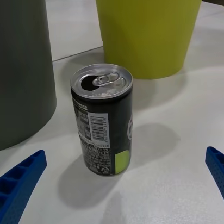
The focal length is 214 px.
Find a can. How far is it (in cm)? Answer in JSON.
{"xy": [102, 125], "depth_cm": 17.6}
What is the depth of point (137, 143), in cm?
25.7
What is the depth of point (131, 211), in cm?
19.3
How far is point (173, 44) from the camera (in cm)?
34.0
